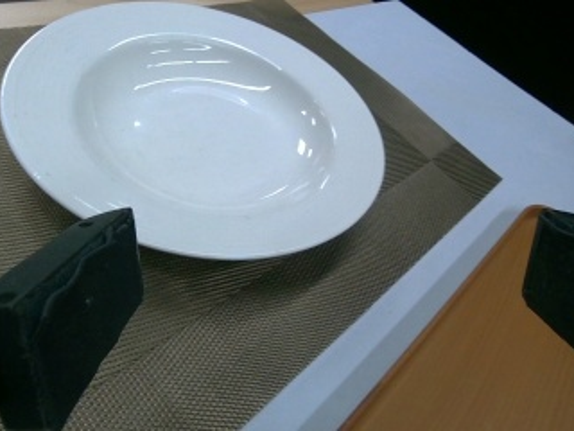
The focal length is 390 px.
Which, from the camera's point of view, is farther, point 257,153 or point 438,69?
point 438,69

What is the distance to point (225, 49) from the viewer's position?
0.935 feet

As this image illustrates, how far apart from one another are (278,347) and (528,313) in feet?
0.55

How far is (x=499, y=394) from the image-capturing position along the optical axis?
0.20m

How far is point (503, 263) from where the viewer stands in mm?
268

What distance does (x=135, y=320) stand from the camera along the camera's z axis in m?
0.18

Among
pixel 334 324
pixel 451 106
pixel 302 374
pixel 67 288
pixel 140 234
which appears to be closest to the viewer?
pixel 67 288

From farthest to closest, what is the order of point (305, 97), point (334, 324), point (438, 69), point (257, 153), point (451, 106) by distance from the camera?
point (438, 69) > point (451, 106) > point (305, 97) > point (257, 153) > point (334, 324)

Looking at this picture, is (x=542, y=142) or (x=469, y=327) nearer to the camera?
(x=469, y=327)

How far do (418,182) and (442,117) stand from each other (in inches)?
4.34

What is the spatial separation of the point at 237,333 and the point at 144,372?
0.146 feet

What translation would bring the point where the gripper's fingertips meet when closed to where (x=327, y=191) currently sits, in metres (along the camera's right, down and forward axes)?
(0.012, -0.016, 0.112)

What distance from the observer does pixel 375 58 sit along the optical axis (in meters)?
0.41

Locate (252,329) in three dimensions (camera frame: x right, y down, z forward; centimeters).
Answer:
(-1.7, 5.6, 19.1)

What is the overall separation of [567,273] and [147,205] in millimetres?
160

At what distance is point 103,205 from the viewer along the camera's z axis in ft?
0.55

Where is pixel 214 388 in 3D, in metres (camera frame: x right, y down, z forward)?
(-0.032, 0.076, 0.170)

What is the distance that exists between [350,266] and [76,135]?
0.539 ft

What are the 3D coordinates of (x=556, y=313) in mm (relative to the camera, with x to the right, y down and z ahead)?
(57, 20, 80)

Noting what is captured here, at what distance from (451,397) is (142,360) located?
0.496 feet

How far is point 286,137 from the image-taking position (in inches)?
10.69

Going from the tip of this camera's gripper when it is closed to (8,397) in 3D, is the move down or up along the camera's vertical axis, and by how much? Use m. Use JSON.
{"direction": "down", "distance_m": 0.025}

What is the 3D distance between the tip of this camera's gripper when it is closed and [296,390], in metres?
0.10

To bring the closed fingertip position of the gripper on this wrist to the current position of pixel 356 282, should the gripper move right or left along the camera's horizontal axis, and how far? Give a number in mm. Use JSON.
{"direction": "right", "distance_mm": 29}

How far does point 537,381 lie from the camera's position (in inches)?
8.53

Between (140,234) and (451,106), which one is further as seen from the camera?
(451,106)

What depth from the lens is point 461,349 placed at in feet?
0.70
